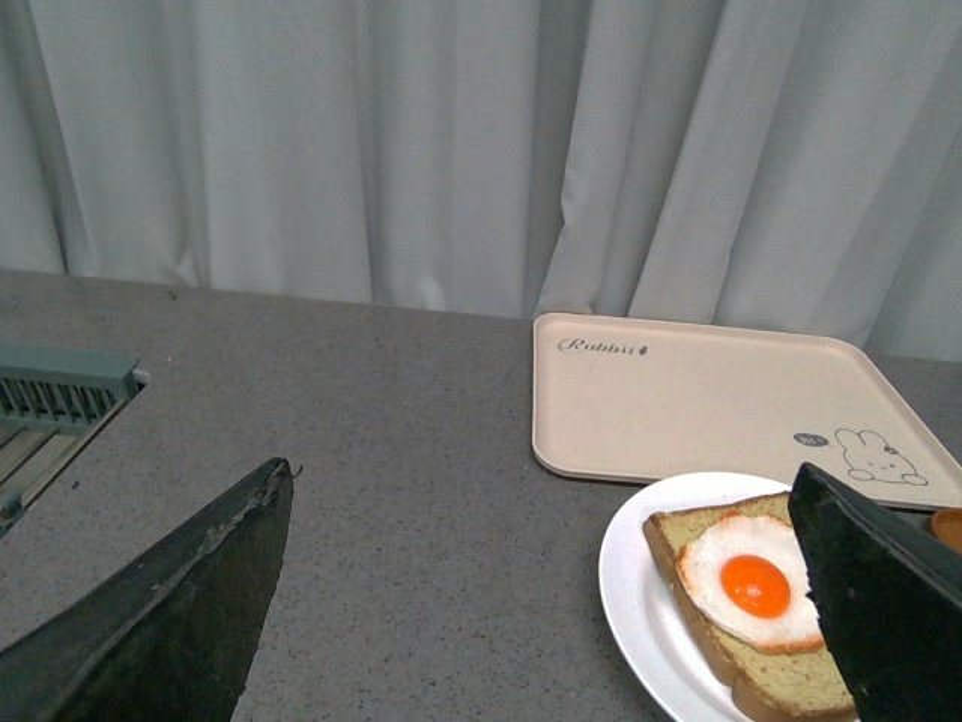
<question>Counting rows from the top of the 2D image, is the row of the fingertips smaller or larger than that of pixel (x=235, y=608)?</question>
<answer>smaller</answer>
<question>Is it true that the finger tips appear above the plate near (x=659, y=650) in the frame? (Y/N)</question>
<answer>Y</answer>
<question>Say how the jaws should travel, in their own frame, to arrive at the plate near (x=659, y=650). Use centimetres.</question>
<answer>9.6 centimetres to the right, 25.5 centimetres down, 14.4 centimetres forward</answer>
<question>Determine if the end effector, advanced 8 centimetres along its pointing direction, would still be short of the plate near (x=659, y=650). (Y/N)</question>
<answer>Y</answer>
